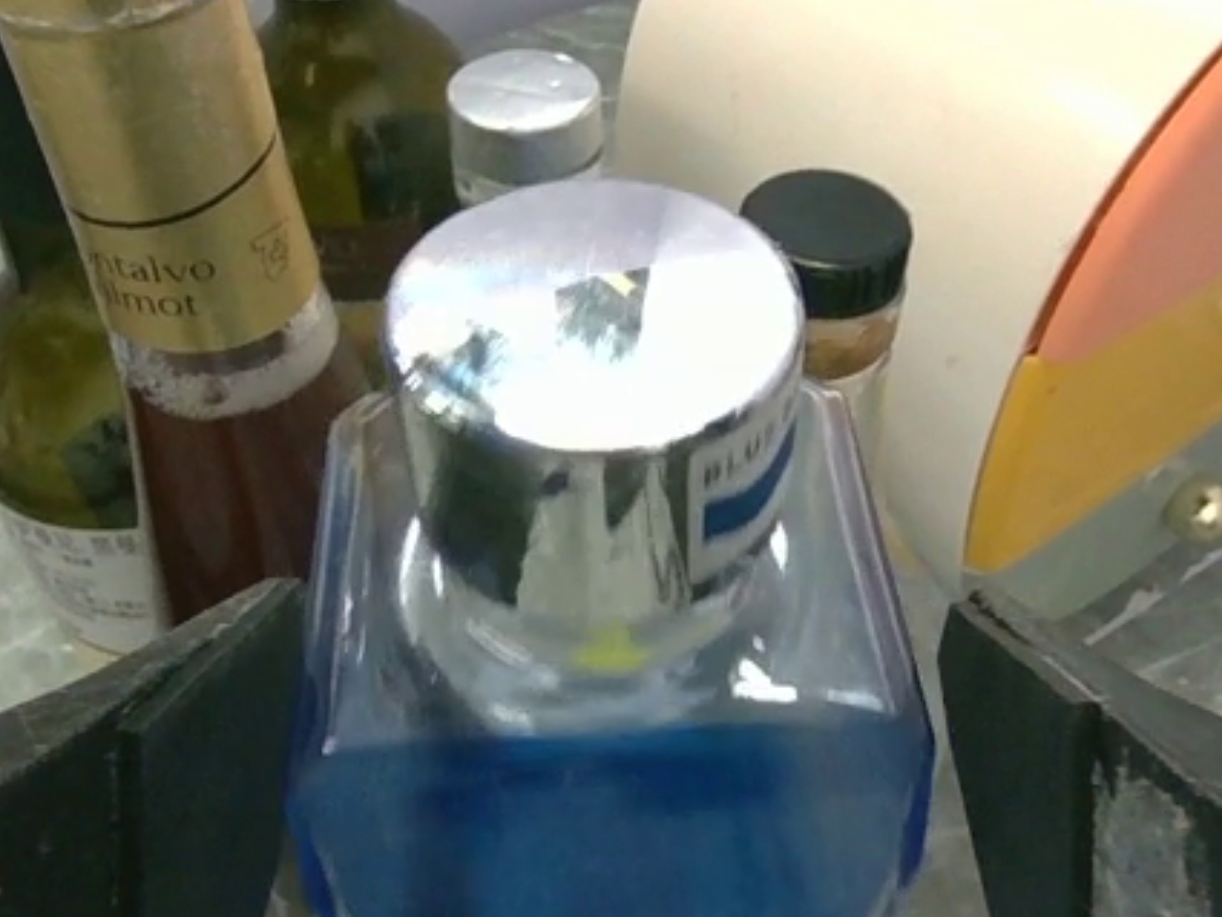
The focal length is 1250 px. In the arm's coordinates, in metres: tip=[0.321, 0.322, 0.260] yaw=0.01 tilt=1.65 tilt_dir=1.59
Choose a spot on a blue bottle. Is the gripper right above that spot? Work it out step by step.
Blue bottle: at (616, 754)
Going straight down, the gripper lands at: (630, 619)
Error right in the picture ≈ 0.000 m
Error up in the picture ≈ -0.031 m
Picture right, in the arm's axes = (cos(yaw), sin(yaw)) = (cos(0.01), sin(0.01)) = (1.000, 0.010)
Picture up, in the arm's axes = (-sin(yaw), cos(yaw)) = (-0.010, 1.000)
Move = error right × picture right + error up × picture up = 0.000 × (1.000, 0.010) + (-0.031) × (-0.010, 1.000) = (0.000, -0.031) m
New position = tip + move = (0.321, 0.322) + (0.000, -0.031) = (0.321, 0.291) m
Length of the move = √(0.000² + (-0.031)²) = 0.031 m
Lined up (within 0.02 m)? 0.031 ≥ 0.02, so no
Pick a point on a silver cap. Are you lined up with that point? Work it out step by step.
Silver cap: at (590, 303)
Going straight down, the gripper lands at: (630, 619)
Error right in the picture ≈ -0.003 m
Error up in the picture ≈ -0.012 m (measured parallel to the ground, though from here the point appears above the landing spot)
Picture right, in the arm's axes = (cos(yaw), sin(yaw)) = (cos(0.01), sin(0.01)) = (1.000, 0.010)
Picture up, in the arm's axes = (-sin(yaw), cos(yaw)) = (-0.010, 1.000)
Move = error right × picture right + error up × picture up = -0.003 × (1.000, 0.010) + (-0.012) × (-0.010, 1.000) = (-0.003, -0.012) m
New position = tip + move = (0.321, 0.322) + (-0.003, -0.012) = (0.318, 0.310) m
Length of the move = √((-0.003)² + (-0.012)²) = 0.012 m
Lined up (within 0.02 m)? 0.012 < 0.02, so yes
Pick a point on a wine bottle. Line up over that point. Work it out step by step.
Wine bottle: at (33, 360)
Going straight down, the gripper lands at: (630, 619)
Error right in the picture ≈ -0.123 m
Error up in the picture ≈ 0.097 m
Picture right, in the arm's axes = (cos(yaw), sin(yaw)) = (cos(0.01), sin(0.01)) = (1.000, 0.010)
Picture up, in the arm's axes = (-sin(yaw), cos(yaw)) = (-0.010, 1.000)
Move = error right × picture right + error up × picture up = -0.123 × (1.000, 0.010) + 0.097 × (-0.010, 1.000) = (-0.124, 0.096) m
New position = tip + move = (0.321, 0.322) + (-0.124, 0.096) = (0.197, 0.418) m
Length of the move = √((-0.124)² + 0.096²) = 0.157 m
Lined up before moving (within 0.02 m)? 0.157 ≥ 0.02, so no
